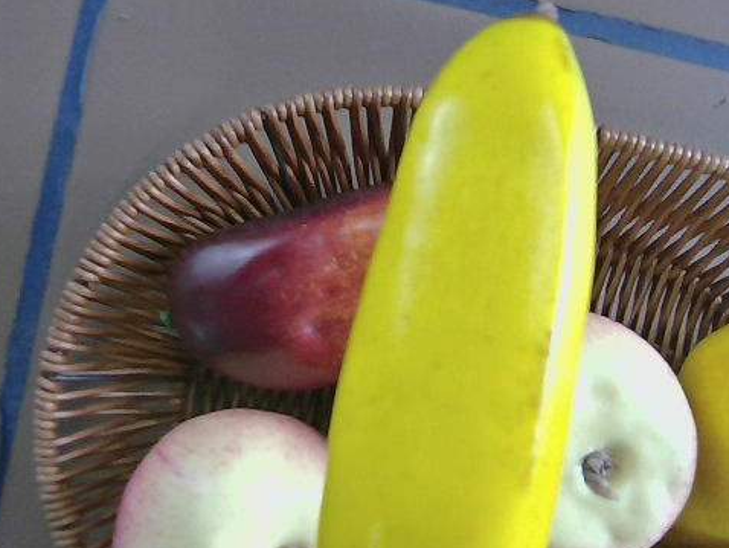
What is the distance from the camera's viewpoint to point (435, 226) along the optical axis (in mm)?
121

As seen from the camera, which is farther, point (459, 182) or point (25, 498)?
point (25, 498)

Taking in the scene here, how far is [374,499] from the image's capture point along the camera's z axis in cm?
11.3

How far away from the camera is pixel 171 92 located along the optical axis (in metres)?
0.268

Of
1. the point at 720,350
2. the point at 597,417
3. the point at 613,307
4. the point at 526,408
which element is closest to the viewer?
the point at 526,408

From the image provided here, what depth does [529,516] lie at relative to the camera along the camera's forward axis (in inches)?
4.38

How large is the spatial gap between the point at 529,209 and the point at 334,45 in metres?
0.174

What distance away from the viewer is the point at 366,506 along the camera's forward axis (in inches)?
4.48

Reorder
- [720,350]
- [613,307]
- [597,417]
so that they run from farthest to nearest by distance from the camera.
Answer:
[613,307] > [720,350] > [597,417]

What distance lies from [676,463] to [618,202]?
92mm

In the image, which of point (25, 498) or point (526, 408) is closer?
point (526, 408)

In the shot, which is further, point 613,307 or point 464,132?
point 613,307

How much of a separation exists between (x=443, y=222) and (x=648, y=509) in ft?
0.435

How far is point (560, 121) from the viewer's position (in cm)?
12.4

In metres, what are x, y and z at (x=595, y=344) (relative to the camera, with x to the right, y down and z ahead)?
(0.068, 0.021, 0.210)

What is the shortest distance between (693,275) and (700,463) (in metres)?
0.076

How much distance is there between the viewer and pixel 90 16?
0.869ft

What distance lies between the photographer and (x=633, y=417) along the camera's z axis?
0.666ft

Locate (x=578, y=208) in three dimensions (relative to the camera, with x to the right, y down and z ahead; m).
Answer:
(0.036, -0.011, 0.121)

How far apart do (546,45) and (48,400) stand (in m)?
0.190

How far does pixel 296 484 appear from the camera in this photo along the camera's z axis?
204 mm

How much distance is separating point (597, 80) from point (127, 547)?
232 millimetres

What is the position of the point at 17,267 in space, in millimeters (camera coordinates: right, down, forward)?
(-135, -2, 271)
